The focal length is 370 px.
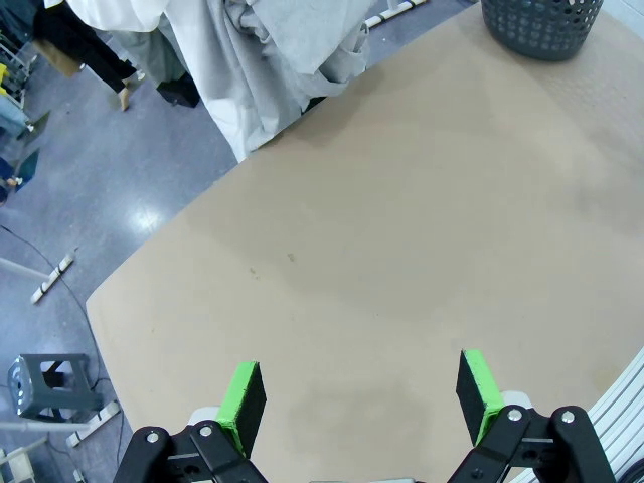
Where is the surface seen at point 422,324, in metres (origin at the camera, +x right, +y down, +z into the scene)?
(0.122, 0.093, 0.416)

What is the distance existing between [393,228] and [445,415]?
24.0 centimetres

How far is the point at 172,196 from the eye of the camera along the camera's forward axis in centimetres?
169.8

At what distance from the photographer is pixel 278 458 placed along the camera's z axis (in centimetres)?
41.0

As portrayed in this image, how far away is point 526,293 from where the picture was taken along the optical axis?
391mm

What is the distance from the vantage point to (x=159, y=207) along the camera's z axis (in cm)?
170.2

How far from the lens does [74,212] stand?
1.909 meters

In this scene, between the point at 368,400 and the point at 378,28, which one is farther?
the point at 378,28

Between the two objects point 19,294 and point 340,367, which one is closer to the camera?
point 340,367

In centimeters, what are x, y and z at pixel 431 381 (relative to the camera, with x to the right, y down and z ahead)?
(13.0, 15.9, 39.3)

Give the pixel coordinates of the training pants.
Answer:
(291, 50)

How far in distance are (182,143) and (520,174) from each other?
1.746 metres

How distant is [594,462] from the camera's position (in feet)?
0.197

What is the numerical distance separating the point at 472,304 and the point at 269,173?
13.41 inches

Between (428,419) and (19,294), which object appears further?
(19,294)

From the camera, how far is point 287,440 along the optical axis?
415 millimetres

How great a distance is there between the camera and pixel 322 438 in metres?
0.405

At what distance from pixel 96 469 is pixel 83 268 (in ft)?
3.664
